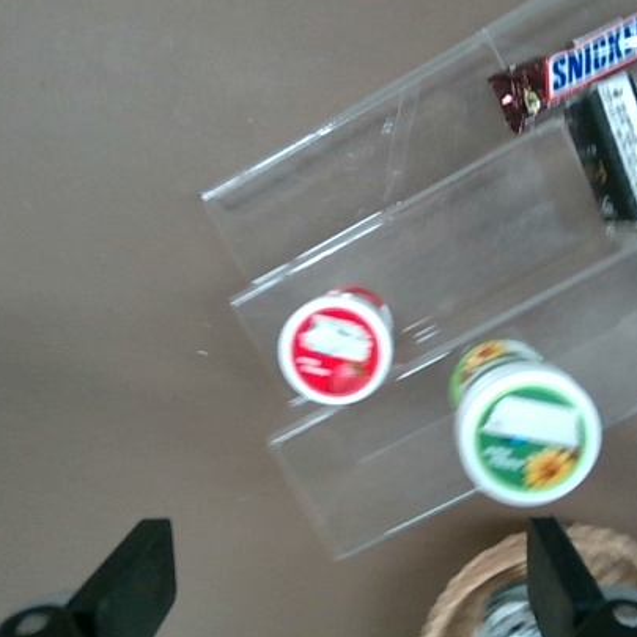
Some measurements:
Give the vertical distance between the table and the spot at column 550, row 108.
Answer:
4cm.
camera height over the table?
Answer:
46cm.
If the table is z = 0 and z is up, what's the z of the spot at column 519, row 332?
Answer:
15cm.
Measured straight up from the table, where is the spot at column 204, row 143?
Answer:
0cm.
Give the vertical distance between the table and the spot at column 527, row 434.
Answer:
24cm.
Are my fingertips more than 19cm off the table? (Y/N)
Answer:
Y.
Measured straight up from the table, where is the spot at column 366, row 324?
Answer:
17cm.
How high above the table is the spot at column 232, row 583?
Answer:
0cm.
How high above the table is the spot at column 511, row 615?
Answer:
7cm.
